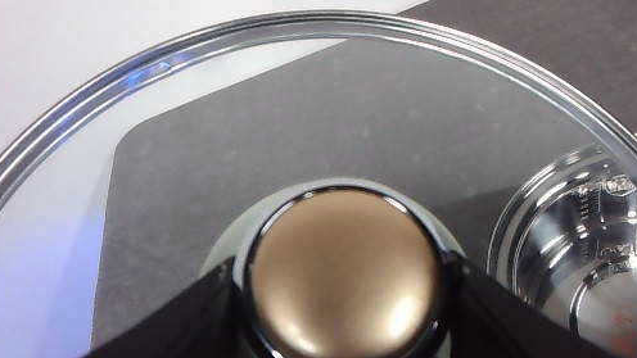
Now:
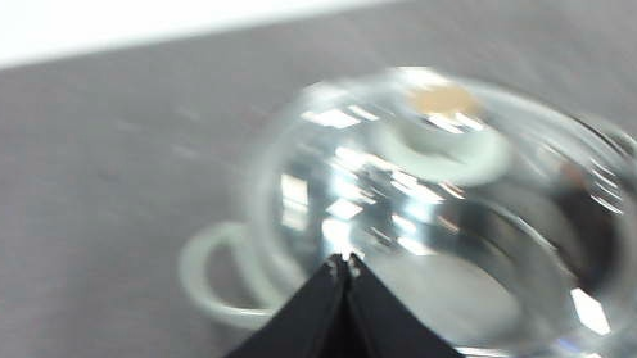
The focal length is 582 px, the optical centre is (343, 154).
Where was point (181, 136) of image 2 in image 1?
[420, 150]
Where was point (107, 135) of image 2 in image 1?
[358, 152]
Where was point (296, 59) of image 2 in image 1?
[517, 48]
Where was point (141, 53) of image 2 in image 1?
[372, 57]
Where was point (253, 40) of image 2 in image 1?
[472, 28]
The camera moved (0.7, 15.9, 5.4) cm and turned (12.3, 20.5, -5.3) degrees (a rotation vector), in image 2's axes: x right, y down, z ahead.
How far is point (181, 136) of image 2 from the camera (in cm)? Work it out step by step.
In image 1: (420, 150)
Lens distortion: small
Without the rotation = (420, 150) rotated by (-12.3, -20.5, 5.3) degrees = (202, 276)
Shift in y = 276 − 136 = 140 px
Pixels from centre = 276 − 154 = 122 px
Depth = (focal length × move down − pixels from centre × move ahead) ÷ shift = (582 × 15.9 − 122 × 5.4) ÷ 140 = (9253.8 − 658.8) ÷ 140 = 8595 ÷ 140 = 61.4 cm
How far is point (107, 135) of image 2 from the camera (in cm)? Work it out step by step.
In image 1: (358, 152)
Lens distortion: small
Without the rotation = (358, 152) rotated by (-12.3, -20.5, 5.3) degrees = (133, 275)
Shift in y = 275 − 135 = 140 px
Pixels from centre = 275 − 154 = 121 px
Depth = (focal length × move down − pixels from centre × move ahead) ÷ shift = (582 × 15.9 − 121 × 5.4) ÷ 140 = (9253.8 − 653.4) ÷ 140 = 8600.4 ÷ 140 = 61.4 cm
